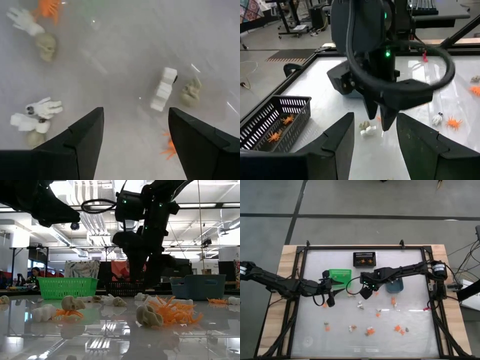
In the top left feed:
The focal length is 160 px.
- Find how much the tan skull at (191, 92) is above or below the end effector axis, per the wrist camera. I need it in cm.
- 0.7 centimetres up.
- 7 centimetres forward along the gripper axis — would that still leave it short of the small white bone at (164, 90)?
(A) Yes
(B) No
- (B) No
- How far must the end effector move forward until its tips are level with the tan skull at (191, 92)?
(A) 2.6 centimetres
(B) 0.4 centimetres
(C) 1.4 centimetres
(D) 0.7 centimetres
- (A) 2.6 centimetres
